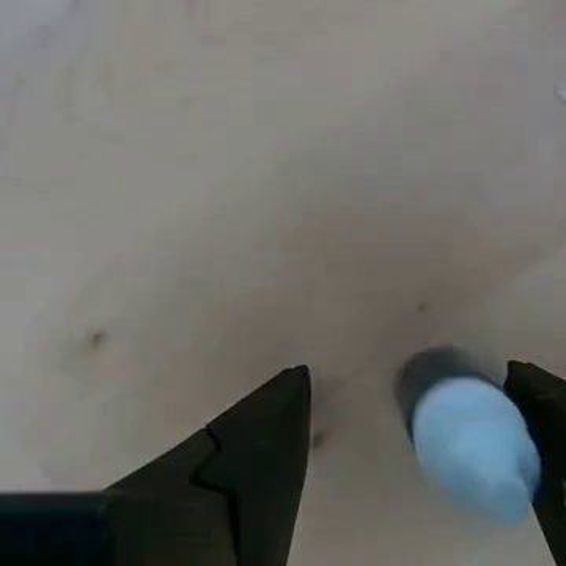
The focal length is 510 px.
Seen from the wrist camera, the cap at (480,456) is offset from the fingertips by 0.8 cm to the right.
